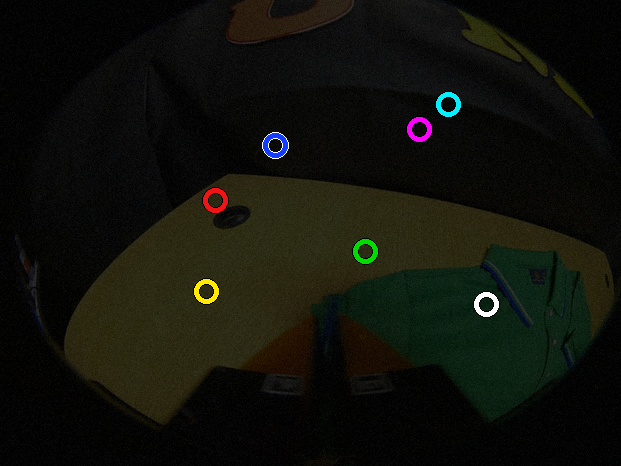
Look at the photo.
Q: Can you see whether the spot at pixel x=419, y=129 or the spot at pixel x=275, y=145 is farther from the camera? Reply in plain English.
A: The spot at pixel x=275, y=145, it's more distant.
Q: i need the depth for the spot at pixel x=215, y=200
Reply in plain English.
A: The spot at pixel x=215, y=200 sits about 29.7 cm away.
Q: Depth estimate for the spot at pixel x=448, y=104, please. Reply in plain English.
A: Roughly 18.2 cm.
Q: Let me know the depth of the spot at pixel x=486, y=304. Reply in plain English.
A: Roughly 12.5 cm.
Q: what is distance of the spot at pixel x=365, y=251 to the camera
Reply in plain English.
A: Maybe 20.5 cm.
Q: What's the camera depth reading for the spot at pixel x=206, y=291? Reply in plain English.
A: Maybe 16.4 cm.
